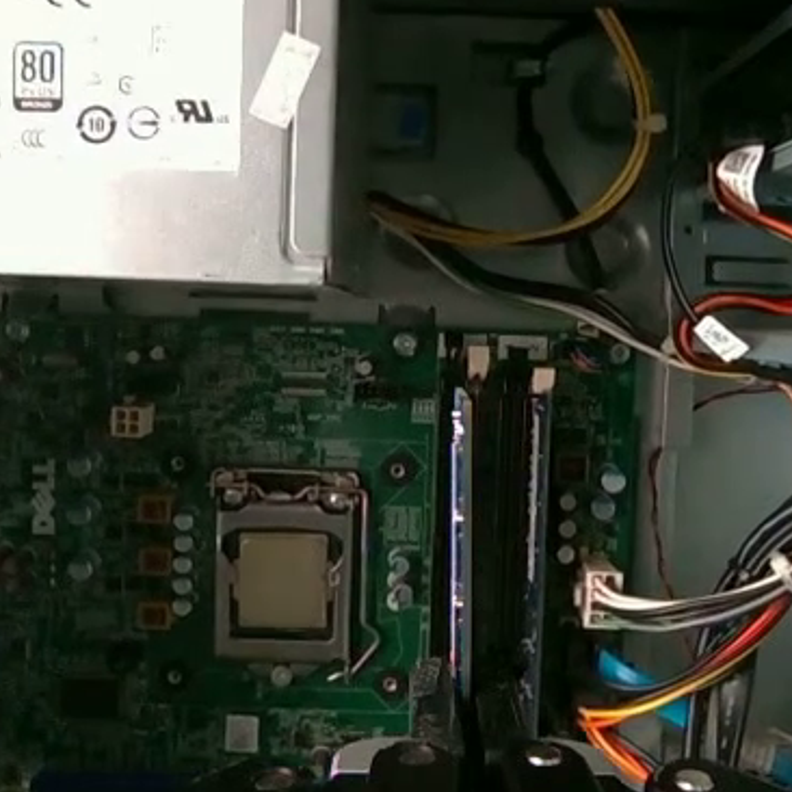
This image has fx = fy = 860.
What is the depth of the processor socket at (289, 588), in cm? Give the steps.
True size ≈ 6.6 cm
Edges: (289, 470), (289, 663)
Size in the image = 663 - 470 = 193 px
Distance from the camera = focal length · true size / size in the image = 860 · 6.6 / 193 = 29.4 cm
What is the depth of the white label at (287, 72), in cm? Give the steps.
True size ≈ 1.6 cm
Edges: (267, 123), (302, 39)
Size in the image = √((302 - 267)² + (123 - 39)²) = 91 px
Distance from the camera = focal length · true size / size in the image = 860 · 1.6 / 91 = 15.1 cm
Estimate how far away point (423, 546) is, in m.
0.295
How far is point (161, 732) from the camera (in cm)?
29.8
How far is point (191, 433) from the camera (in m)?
0.293
